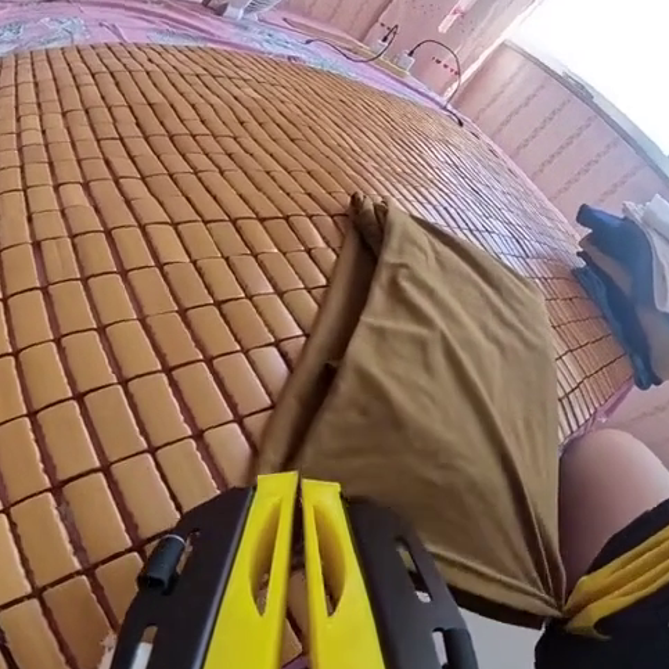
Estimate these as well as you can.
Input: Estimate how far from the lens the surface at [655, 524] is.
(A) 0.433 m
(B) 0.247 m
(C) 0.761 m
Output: B
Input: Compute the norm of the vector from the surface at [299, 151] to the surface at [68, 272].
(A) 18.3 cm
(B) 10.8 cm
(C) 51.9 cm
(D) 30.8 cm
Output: D
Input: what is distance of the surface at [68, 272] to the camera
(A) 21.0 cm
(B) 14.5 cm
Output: A
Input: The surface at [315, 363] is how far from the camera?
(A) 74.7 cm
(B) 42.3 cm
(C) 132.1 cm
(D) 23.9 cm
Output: D
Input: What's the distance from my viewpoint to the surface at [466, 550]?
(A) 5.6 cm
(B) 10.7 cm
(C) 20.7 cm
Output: C
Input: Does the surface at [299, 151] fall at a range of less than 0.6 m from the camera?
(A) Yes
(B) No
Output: A
